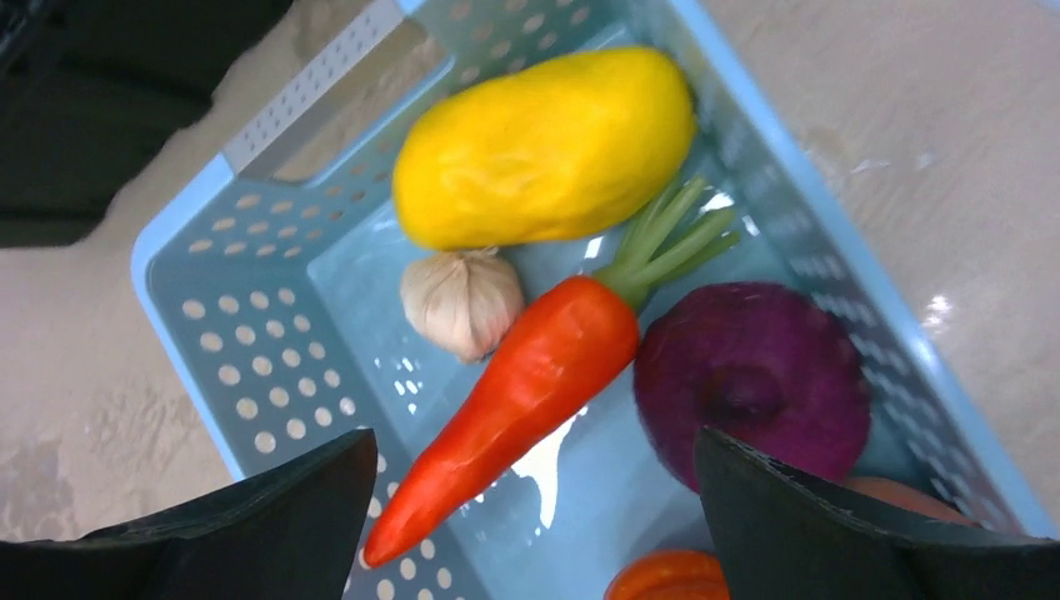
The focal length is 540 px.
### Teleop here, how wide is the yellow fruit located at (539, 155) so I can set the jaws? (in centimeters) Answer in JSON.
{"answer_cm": 5.7}

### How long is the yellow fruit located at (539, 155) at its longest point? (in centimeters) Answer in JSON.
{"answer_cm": 10.9}

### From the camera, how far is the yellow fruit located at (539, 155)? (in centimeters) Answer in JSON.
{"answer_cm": 17.2}

